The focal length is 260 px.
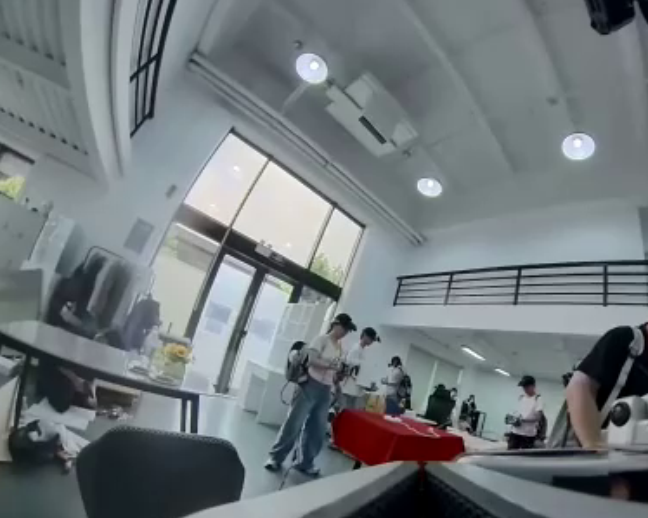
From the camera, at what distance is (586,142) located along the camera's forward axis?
2671mm

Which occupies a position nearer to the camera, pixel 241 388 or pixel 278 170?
pixel 241 388

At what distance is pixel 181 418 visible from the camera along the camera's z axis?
1.626m

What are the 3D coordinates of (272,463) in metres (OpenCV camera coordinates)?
(-0.605, 1.787, 2.025)

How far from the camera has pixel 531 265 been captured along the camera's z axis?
12.301ft

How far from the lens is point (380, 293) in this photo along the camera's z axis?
6226 mm

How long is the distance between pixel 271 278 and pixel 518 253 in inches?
191.00

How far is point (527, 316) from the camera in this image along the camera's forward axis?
3348 millimetres

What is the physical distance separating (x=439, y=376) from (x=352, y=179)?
5991 millimetres

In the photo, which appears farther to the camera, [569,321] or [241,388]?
[241,388]

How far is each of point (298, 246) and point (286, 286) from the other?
0.863 meters

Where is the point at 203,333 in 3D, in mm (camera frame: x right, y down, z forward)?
(-2141, 1179, 4584)

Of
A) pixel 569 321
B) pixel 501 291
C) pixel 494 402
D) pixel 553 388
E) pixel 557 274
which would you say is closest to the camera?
pixel 569 321

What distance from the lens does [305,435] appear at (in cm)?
221.3

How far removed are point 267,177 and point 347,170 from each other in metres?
1.591

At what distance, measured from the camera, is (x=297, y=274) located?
18.210 feet

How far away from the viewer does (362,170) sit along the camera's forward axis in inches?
238.38
